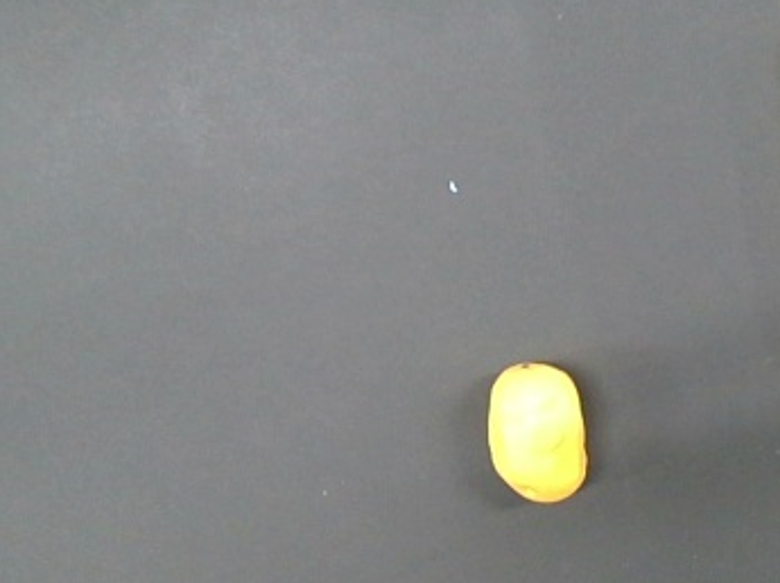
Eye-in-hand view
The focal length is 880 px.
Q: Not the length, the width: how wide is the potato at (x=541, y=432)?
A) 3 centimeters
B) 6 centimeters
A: B)
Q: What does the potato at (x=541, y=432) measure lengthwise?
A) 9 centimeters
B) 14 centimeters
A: A)
